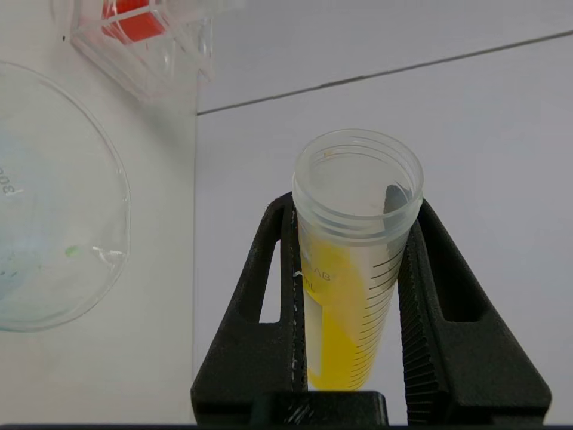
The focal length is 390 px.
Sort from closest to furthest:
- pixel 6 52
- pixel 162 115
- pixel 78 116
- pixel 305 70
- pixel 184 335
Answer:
pixel 6 52
pixel 78 116
pixel 184 335
pixel 162 115
pixel 305 70

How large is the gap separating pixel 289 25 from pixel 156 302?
1.097 feet

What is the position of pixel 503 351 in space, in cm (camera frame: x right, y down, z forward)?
(4.2, 2.6, 7.1)

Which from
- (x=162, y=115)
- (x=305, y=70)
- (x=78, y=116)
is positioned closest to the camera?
(x=78, y=116)

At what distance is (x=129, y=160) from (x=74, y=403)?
0.607 ft

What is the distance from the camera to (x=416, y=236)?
103mm

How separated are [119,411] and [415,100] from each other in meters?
0.364

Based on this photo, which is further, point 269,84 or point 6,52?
point 269,84

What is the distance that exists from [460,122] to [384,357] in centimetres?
22.6

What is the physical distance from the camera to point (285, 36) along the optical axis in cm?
44.8

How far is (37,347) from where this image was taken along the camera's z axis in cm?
22.8

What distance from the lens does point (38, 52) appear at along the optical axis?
261mm

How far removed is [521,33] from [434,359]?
40.4 cm

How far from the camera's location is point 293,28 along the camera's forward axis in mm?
448

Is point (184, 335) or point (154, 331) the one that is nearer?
point (154, 331)

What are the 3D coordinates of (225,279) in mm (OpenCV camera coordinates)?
(-60, 64, 389)

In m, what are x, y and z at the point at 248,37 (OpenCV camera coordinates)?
(-0.044, -0.209, 0.465)

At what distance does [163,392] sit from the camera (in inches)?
12.86

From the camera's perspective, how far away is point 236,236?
1.306 feet

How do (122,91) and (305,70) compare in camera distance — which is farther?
(305,70)

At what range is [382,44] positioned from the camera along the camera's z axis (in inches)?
15.92

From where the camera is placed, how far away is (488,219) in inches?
12.84

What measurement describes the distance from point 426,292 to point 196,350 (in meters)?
0.336
